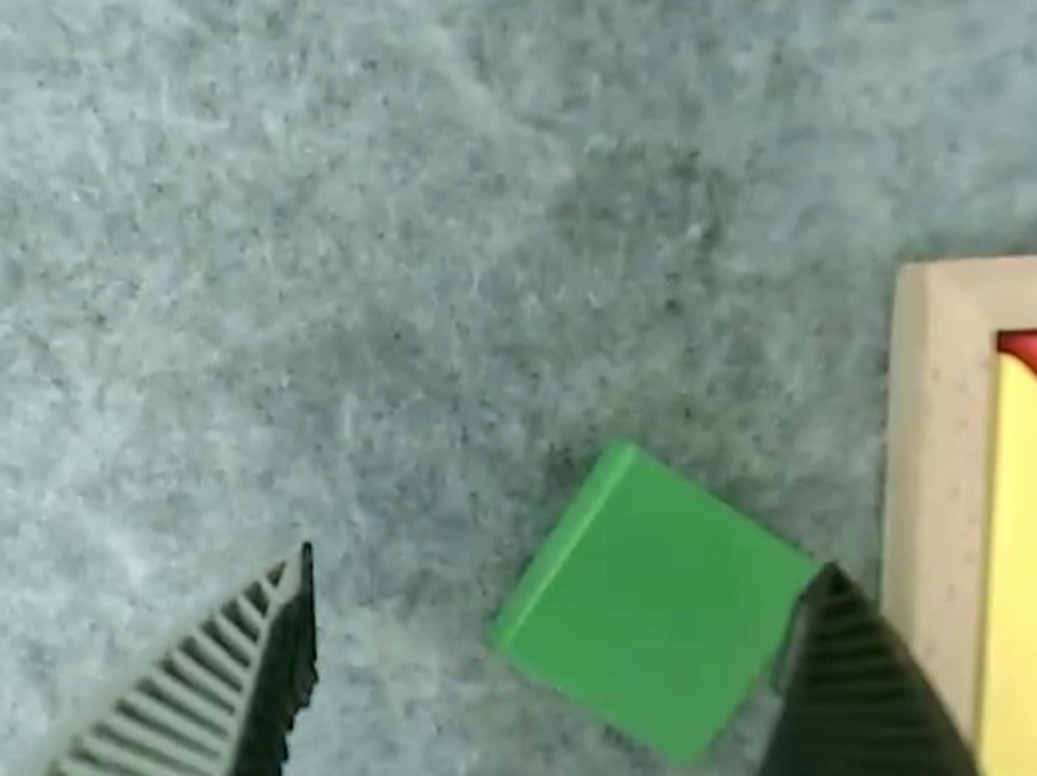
Query: From this photo, how wide is the green square at (650, 606), in m?
Result: approx. 0.033 m
Query: Judging from the image, how far is the red triangle at (1025, 345) from the green square at (650, 606), in m?
Result: approx. 0.058 m
